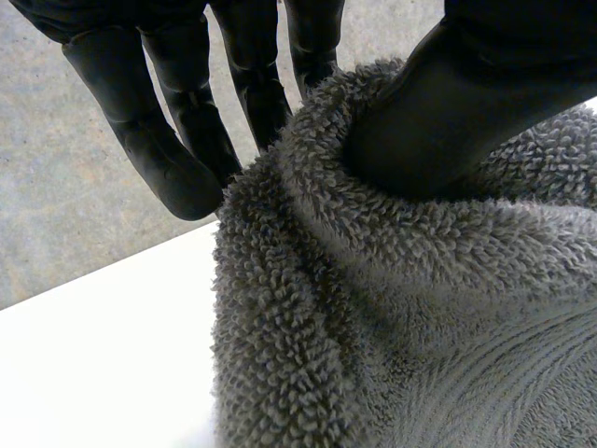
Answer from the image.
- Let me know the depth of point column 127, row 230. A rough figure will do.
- around 606 millimeters
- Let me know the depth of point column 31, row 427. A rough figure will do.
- around 275 millimeters
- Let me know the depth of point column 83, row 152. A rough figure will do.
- around 558 millimeters
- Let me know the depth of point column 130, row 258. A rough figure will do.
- around 607 millimeters
